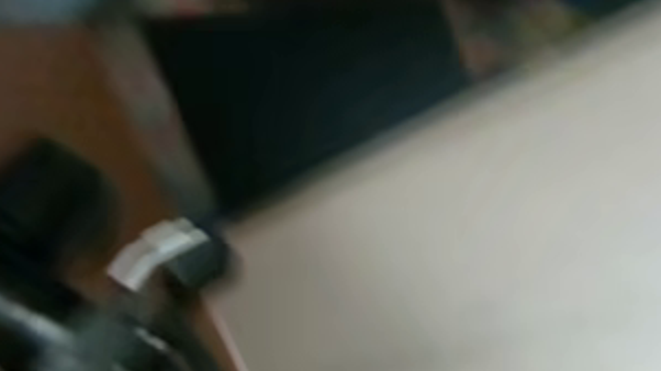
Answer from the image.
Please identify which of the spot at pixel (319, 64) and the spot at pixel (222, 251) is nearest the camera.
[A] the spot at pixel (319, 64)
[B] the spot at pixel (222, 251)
[B] the spot at pixel (222, 251)
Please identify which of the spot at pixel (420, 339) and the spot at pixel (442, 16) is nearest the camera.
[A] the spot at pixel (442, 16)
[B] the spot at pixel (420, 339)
[B] the spot at pixel (420, 339)
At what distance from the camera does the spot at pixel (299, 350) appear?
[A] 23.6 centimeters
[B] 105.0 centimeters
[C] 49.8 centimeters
[B] 105.0 centimeters
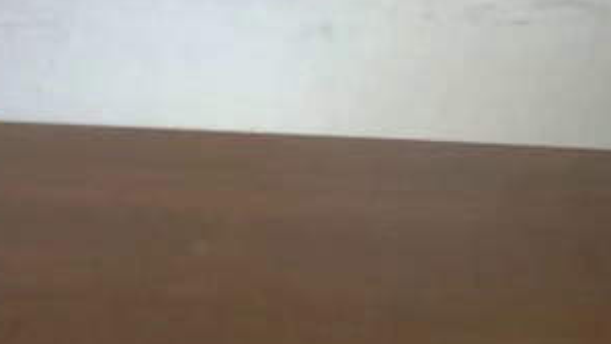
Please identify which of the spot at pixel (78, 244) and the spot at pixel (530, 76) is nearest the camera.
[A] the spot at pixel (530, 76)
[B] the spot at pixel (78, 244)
[B] the spot at pixel (78, 244)
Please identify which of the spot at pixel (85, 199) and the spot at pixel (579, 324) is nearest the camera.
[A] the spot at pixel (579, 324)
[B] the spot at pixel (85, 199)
[A] the spot at pixel (579, 324)
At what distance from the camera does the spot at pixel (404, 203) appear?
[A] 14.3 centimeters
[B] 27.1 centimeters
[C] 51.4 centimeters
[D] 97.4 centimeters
[C] 51.4 centimeters
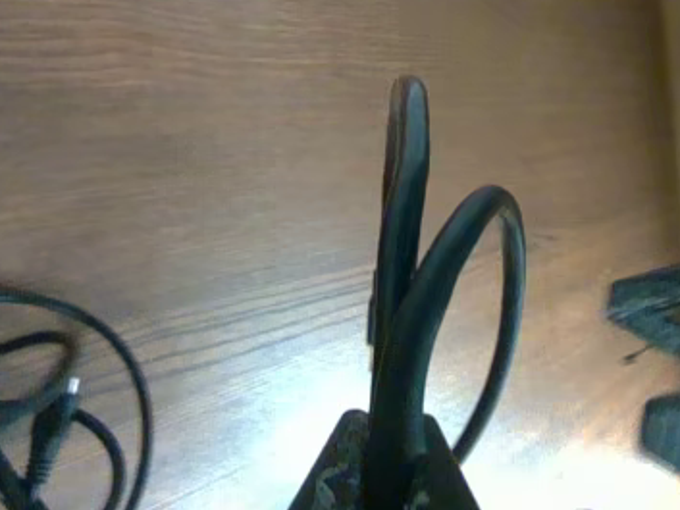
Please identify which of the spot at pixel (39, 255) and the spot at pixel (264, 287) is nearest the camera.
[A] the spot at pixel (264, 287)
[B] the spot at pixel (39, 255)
[B] the spot at pixel (39, 255)
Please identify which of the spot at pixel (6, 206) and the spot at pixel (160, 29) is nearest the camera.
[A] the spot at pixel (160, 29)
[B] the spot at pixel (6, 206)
[B] the spot at pixel (6, 206)
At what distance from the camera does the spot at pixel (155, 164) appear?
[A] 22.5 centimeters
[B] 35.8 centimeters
[B] 35.8 centimeters
